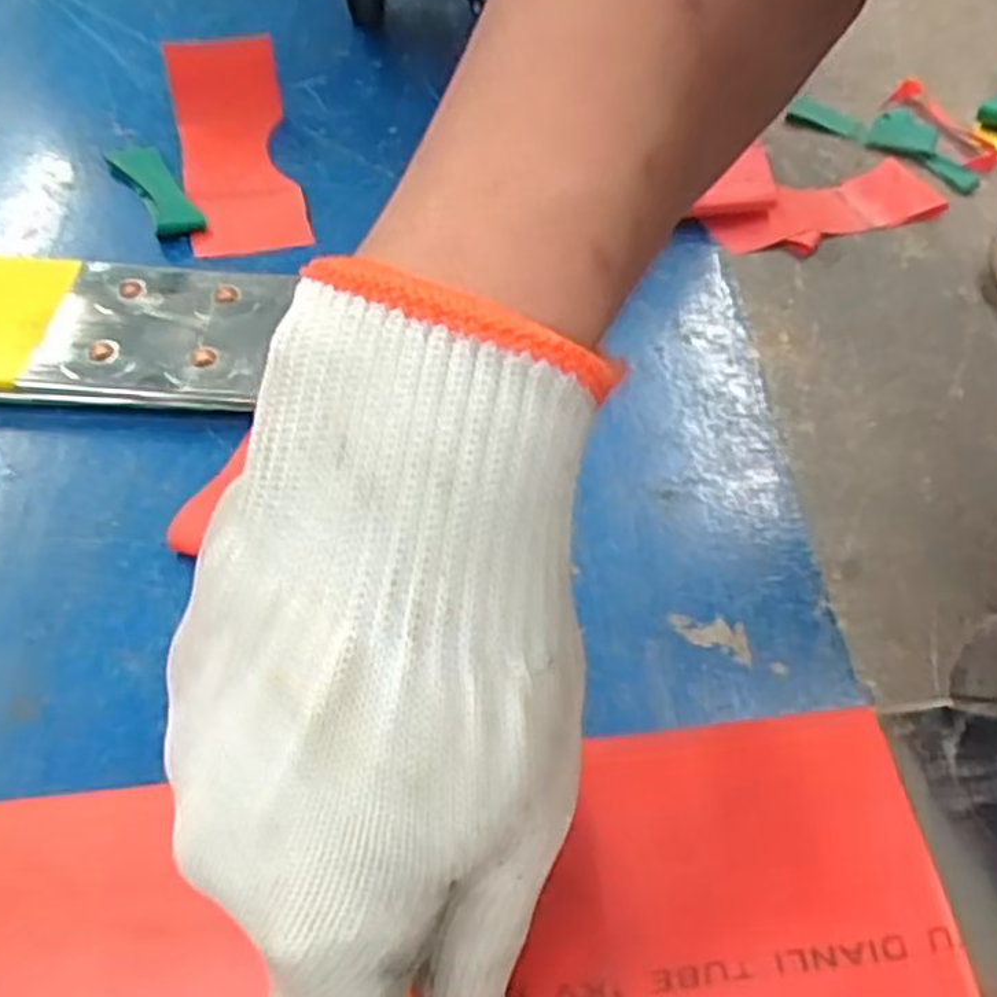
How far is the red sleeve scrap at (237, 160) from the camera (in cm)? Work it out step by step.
Edge pixels: (222, 39), (254, 254)
True size ≈ 14.0 cm
Size in the image = √((254 - 222)² + (254 - 39)²) = 217 px
Focal length ≈ 930 px
Depth = focal length × true size / size in the image = 930 × 14.0 / 217 = 60.0 cm
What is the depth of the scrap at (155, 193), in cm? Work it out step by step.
Edge pixels: (127, 148), (187, 236)
True size ≈ 6.6 cm
Size in the image = √((187 - 127)² + (236 - 148)²) = 107 px
Depth = focal length × true size / size in the image = 930 × 6.6 / 107 = 57.4 cm
